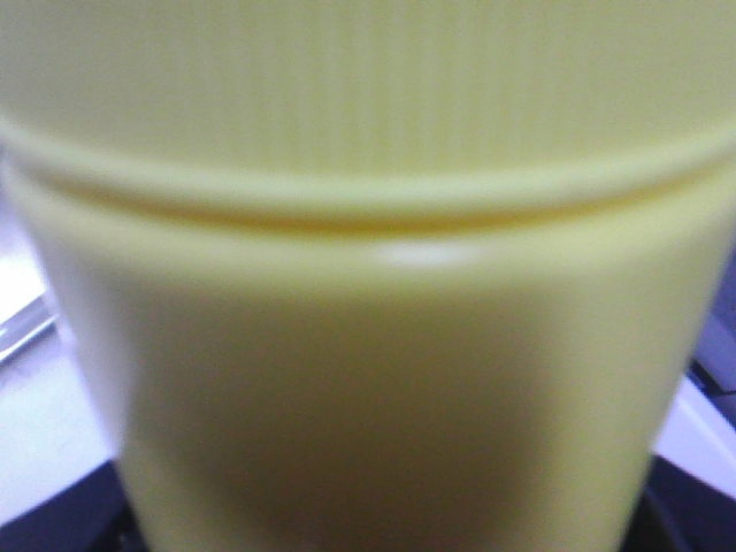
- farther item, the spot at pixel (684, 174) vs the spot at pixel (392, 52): The spot at pixel (684, 174)
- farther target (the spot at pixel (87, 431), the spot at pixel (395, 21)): The spot at pixel (87, 431)
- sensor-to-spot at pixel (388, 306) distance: 76 mm
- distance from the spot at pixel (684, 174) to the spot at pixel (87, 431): 322 mm
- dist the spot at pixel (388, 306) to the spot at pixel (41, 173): 200 mm
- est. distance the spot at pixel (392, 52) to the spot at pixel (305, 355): 160 mm
